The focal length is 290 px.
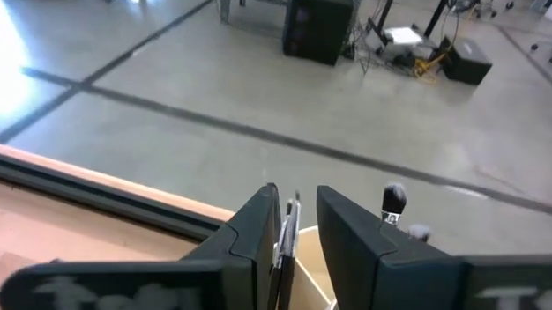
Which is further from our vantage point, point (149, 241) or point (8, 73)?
point (8, 73)

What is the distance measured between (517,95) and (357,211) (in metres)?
3.27

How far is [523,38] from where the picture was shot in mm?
3675

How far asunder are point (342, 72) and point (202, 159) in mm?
1461

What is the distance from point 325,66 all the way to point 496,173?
1.41 meters

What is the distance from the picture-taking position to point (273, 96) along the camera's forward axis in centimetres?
196.0

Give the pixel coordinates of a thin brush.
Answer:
[289,226]

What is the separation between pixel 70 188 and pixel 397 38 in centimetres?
296.1

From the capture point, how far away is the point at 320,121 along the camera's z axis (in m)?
1.84

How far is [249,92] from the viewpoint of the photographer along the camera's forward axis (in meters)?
1.95

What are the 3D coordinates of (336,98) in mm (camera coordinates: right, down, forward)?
(434, -410, 2067)

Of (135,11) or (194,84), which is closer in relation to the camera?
(194,84)

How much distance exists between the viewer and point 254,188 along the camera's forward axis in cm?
139.2

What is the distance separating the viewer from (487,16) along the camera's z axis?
4.13m

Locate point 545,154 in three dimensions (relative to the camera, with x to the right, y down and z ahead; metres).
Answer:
(1.818, -0.002, 1.940)

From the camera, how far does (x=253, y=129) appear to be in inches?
66.29

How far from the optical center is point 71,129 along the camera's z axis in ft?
4.83

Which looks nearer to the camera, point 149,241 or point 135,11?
point 149,241
